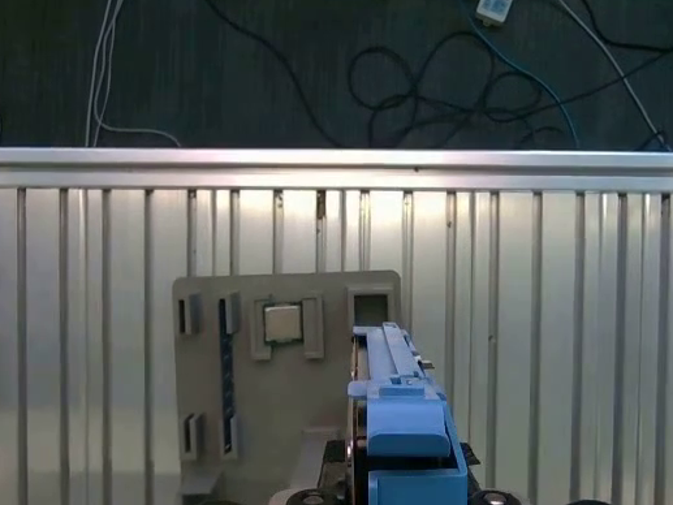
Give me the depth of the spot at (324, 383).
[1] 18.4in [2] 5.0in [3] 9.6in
[1] 18.4in
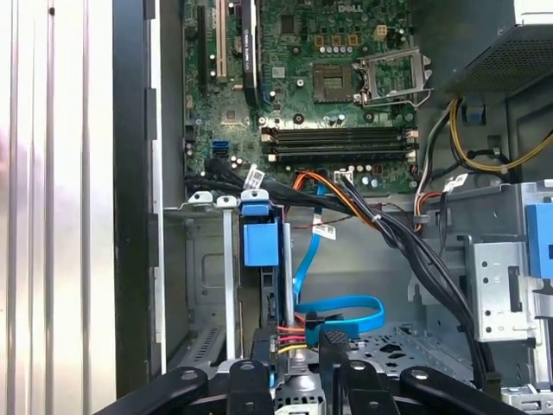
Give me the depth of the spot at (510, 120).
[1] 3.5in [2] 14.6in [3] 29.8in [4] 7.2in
[2] 14.6in
